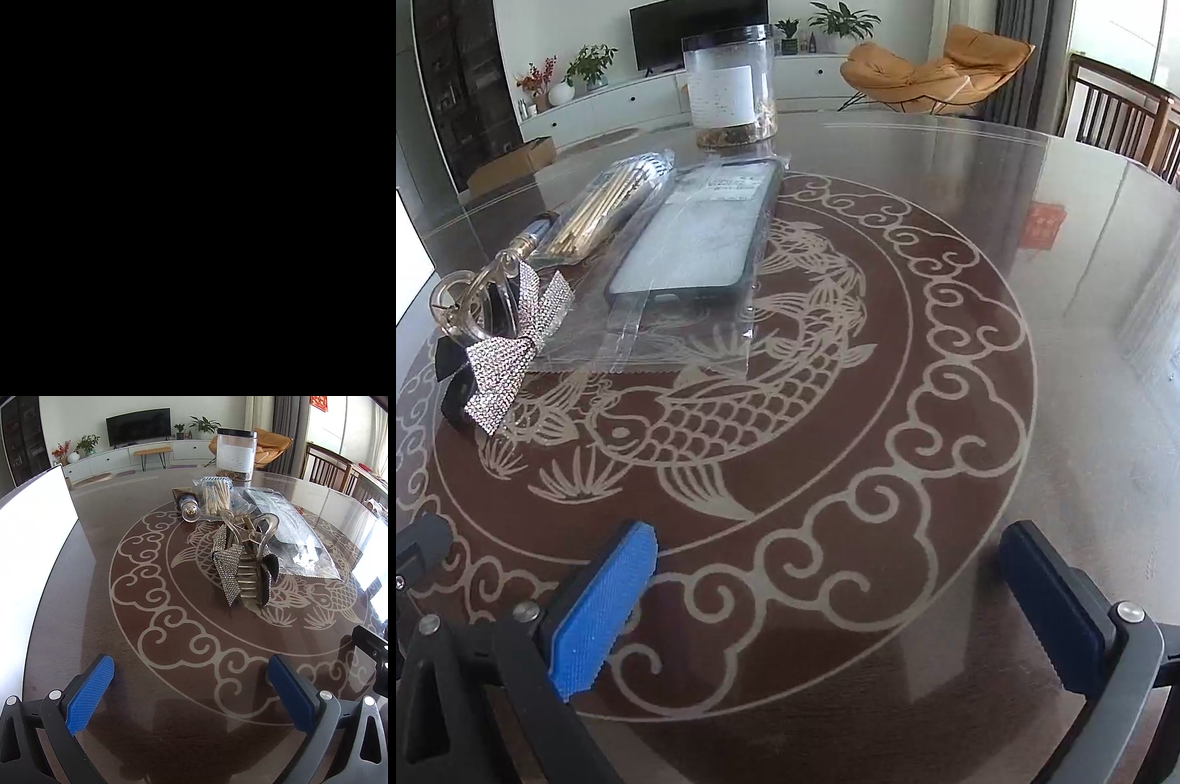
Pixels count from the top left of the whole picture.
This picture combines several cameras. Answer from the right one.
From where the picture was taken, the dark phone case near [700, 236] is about 20.1 centimeters away.
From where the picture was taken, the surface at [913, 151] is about 30.5 centimeters away.
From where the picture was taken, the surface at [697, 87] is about 29.0 centimeters away.
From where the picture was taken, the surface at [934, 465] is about 12.5 centimeters away.
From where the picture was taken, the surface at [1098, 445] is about 12.1 centimeters away.
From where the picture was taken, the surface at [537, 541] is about 11.7 centimeters away.
